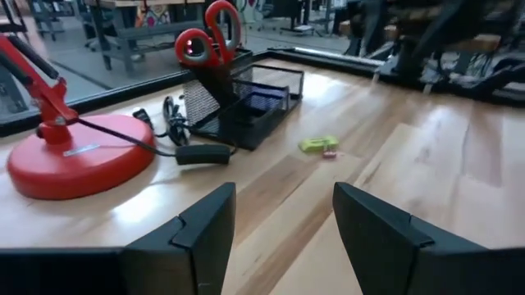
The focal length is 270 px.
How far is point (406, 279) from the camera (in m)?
0.06
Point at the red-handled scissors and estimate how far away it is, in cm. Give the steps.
Location: (207, 60)
Opposite edges: (188, 64), (238, 15)
Span in the image = √((238 - 188)² + (64 - 15)²) = 70 px
Real span ≈ 7.8 cm
Distance from the camera = focal length · real span / span in the image = 270 · 7.8 / 70 = 30.1 cm
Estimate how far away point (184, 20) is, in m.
3.71
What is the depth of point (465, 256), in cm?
4.6
